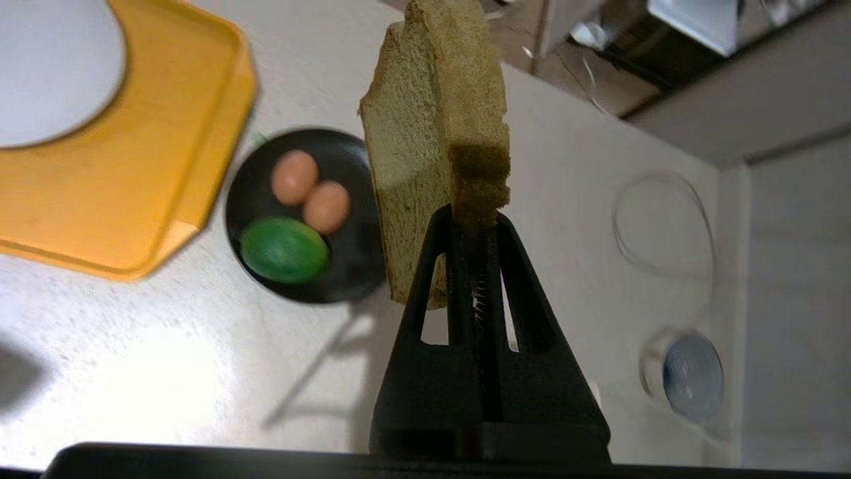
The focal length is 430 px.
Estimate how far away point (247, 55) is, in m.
0.46
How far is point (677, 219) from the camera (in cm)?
64.3
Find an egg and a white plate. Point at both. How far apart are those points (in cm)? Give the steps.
Egg: pixel (329, 203), depth ≈ 42.5 cm
White plate: pixel (63, 48), depth ≈ 41.2 cm
Offset across the image ≈ 29.7 cm
Depth offset = 42.5 - 41.2 = 1.3 cm
Straight-line distance = √(offset across the image² + depth offset²) = √(29.7² + 1.3²) = 29.7 cm
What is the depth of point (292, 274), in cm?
39.2
